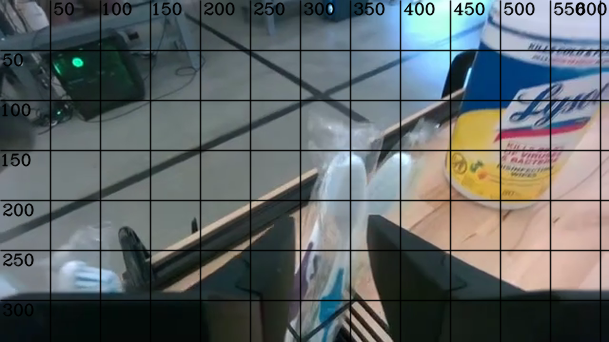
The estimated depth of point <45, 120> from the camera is eight feet.
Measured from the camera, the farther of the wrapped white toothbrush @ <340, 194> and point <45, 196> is point <45, 196>.
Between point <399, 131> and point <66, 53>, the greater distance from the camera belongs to point <66, 53>.
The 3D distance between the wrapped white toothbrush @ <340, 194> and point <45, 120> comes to ten feet.
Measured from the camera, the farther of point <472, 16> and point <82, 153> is point <472, 16>.
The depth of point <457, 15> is eleven feet.
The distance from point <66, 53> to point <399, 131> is eight feet.
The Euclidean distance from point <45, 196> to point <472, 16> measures thirteen feet.
